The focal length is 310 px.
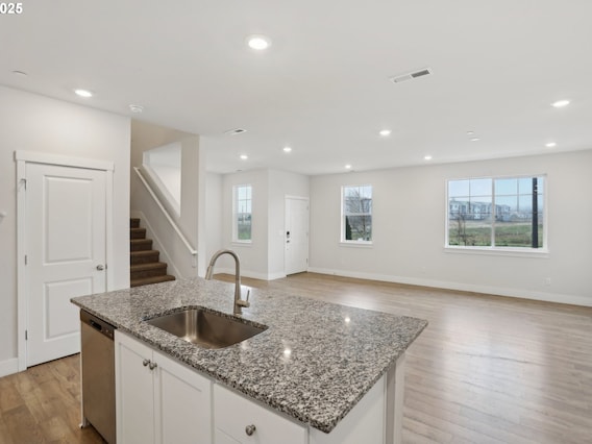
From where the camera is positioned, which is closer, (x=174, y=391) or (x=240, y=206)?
(x=174, y=391)

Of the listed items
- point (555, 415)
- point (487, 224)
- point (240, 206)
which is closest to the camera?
point (555, 415)

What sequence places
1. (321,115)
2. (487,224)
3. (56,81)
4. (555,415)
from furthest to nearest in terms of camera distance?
1. (487,224)
2. (321,115)
3. (56,81)
4. (555,415)

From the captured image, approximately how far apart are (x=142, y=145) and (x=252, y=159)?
6.77 ft

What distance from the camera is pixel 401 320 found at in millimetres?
1719

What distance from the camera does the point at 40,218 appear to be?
3.12 meters

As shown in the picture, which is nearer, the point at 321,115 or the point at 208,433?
the point at 208,433

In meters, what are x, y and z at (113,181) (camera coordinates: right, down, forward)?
(-2.08, -0.46, 3.60)

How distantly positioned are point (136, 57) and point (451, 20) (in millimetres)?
2211

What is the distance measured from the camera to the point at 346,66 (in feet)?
7.91

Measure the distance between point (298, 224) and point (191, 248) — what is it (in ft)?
13.0

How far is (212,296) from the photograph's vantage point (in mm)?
2203

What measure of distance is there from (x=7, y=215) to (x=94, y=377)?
1.94 metres

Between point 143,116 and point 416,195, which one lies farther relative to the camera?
point 416,195

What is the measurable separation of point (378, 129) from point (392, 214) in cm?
337

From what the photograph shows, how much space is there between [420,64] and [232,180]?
634 centimetres

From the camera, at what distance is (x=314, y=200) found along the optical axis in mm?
8384

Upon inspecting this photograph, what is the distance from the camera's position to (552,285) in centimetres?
528

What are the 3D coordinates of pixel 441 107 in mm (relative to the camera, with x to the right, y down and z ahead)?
(1565, -1226, 3247)

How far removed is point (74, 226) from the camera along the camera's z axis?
3333 millimetres

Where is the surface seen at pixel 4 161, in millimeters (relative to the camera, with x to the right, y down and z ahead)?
(-2664, -560, 2941)

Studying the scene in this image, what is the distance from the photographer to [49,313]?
320 centimetres

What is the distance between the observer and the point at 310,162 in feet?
21.4
